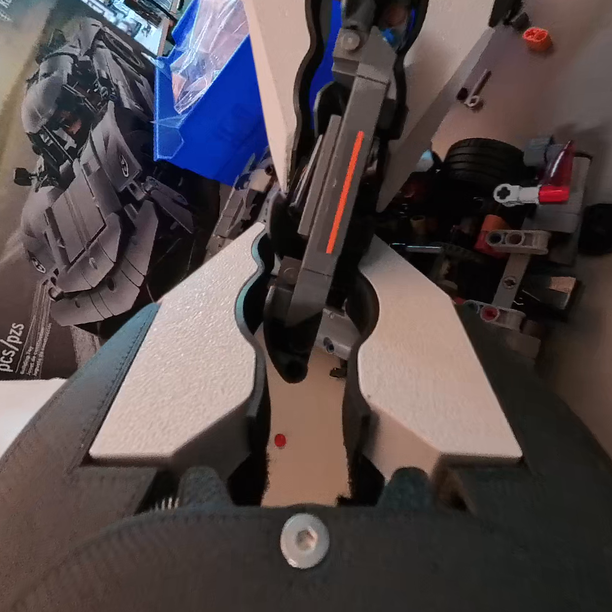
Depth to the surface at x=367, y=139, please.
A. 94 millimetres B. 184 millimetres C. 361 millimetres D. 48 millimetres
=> A.
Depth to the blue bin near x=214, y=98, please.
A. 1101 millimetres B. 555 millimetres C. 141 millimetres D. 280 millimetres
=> D.
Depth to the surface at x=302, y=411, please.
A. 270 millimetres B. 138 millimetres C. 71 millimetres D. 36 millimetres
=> A.
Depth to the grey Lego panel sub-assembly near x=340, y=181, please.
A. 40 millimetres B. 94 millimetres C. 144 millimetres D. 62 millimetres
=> B.
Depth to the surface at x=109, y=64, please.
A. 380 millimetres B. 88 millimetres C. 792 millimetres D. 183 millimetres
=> A.
